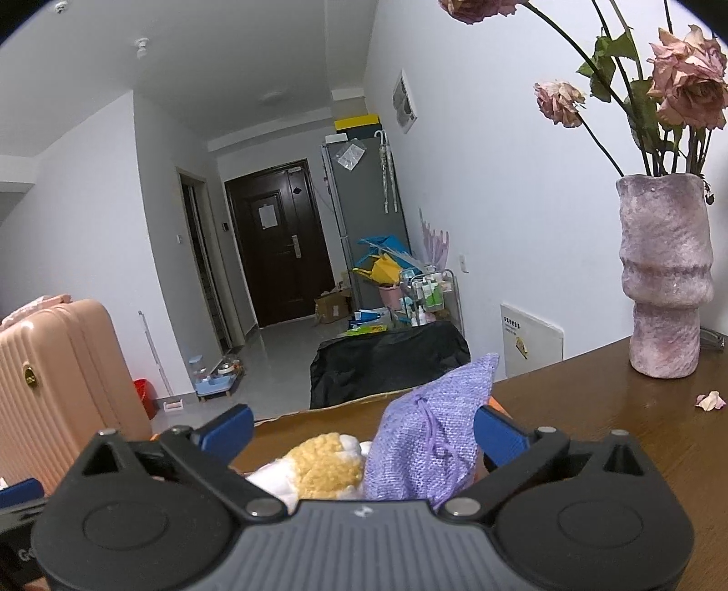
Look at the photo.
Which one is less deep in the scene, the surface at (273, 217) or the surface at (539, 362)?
the surface at (539, 362)
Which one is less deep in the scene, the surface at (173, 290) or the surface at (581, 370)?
the surface at (581, 370)
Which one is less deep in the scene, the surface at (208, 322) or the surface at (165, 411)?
the surface at (165, 411)
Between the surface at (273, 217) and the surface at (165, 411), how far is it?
2.88 metres
